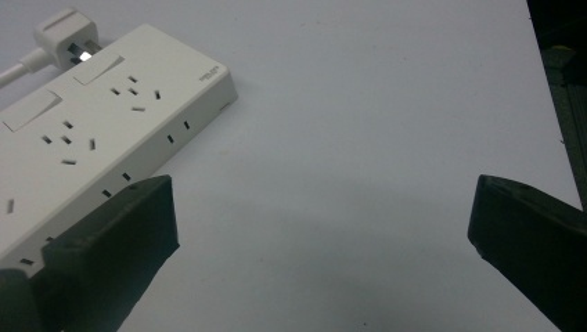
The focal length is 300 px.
Point (576, 204) or point (285, 62), which one's closer?
=> point (576, 204)
Point (20, 40) or the strip seen at (104, 130), which one's closer?
=> strip seen at (104, 130)
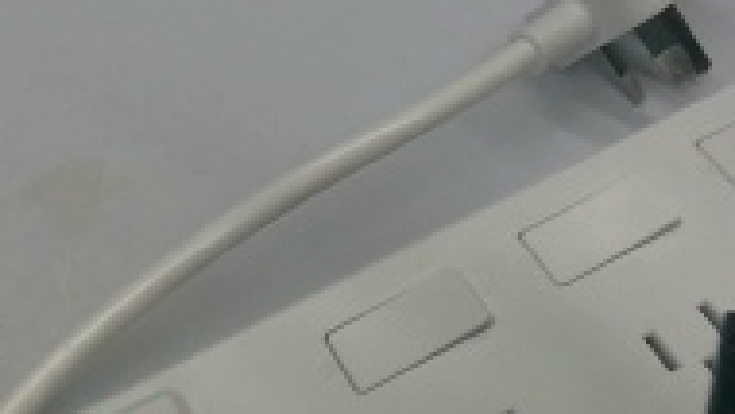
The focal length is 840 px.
Point (566, 241) or point (319, 234), which one's closer?
=> point (566, 241)
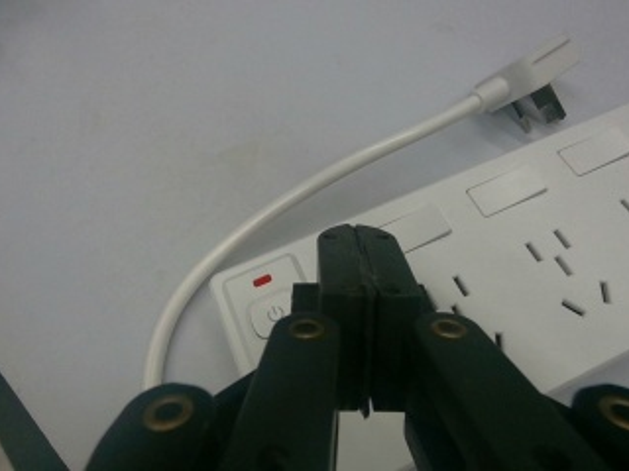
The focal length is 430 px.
The white plastic power strip seen at (588, 244) or the plug seen at (537, 83), which one's closer?
=> white plastic power strip
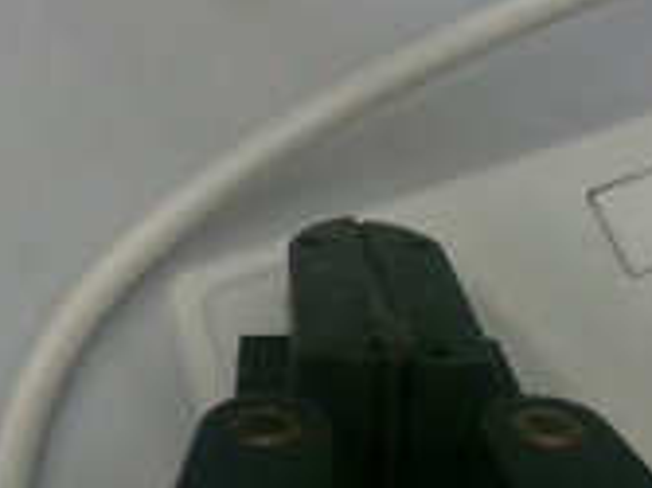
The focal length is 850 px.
Point (345, 48) or point (431, 318), which one's closer?
=> point (431, 318)
